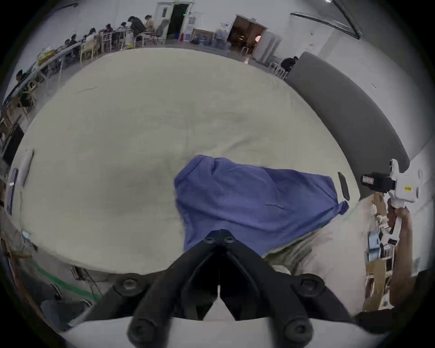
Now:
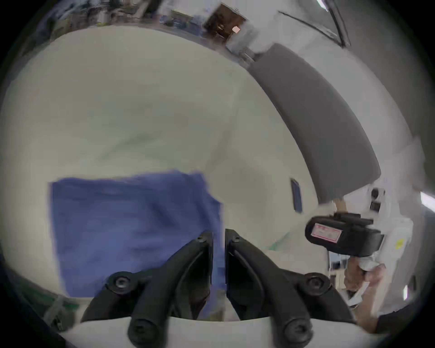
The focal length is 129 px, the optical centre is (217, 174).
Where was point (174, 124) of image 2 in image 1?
[261, 131]
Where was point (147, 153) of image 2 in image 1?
[253, 149]
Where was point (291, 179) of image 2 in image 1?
[339, 173]
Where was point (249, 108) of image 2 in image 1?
[298, 116]
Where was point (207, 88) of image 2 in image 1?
[267, 102]
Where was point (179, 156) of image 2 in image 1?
[272, 153]
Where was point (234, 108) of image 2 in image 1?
[289, 117]
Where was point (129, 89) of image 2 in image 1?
[218, 103]
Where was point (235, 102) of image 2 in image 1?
[288, 112]
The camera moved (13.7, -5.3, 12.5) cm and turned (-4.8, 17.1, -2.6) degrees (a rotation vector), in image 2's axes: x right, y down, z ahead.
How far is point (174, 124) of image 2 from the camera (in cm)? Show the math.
Match in image 1: (261, 131)
Lens distortion: too large to triangulate
Depth by eye ~ 29.0 cm
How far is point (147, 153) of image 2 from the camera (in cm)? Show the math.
Match in image 1: (253, 149)
Lens distortion: too large to triangulate
Depth by eye ~ 22.8 cm
